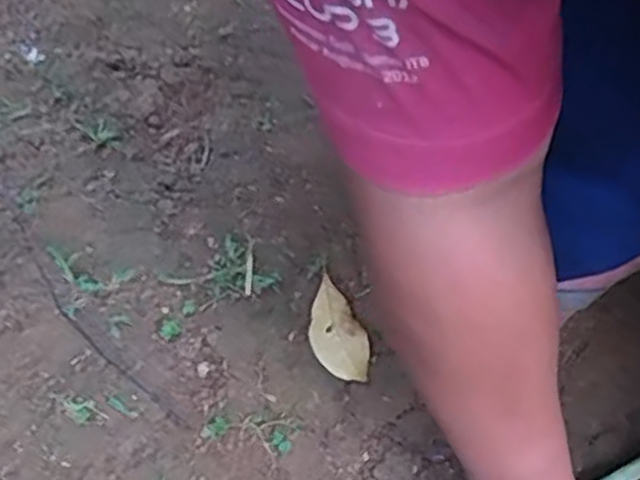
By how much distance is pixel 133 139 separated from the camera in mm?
765

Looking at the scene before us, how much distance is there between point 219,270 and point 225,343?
2.77 inches

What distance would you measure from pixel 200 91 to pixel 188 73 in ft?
0.094

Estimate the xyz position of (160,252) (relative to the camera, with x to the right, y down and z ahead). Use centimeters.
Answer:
(-13.7, 1.5, 69.4)

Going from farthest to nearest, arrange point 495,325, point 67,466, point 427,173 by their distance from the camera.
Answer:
point 67,466, point 495,325, point 427,173

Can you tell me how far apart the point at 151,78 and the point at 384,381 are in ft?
1.282

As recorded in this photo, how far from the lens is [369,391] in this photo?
0.600 meters

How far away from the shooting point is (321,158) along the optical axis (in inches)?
29.12

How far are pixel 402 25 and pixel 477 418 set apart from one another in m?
0.205

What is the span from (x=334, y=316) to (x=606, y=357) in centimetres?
22.7

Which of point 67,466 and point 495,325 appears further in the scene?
point 67,466

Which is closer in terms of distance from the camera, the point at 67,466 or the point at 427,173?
the point at 427,173

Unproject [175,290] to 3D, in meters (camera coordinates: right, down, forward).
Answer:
(-0.121, 0.047, 0.675)

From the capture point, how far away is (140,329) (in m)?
0.657

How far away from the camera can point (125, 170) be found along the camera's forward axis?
749mm

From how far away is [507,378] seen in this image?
1.213 ft

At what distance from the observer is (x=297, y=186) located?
0.727 metres

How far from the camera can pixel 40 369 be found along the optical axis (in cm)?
64.3

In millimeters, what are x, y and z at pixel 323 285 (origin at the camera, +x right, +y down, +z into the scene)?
(4, 41, 658)

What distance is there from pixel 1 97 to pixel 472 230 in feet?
2.041

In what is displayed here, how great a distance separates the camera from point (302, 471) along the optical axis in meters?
0.572

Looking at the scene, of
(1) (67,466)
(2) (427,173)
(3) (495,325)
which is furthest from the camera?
(1) (67,466)
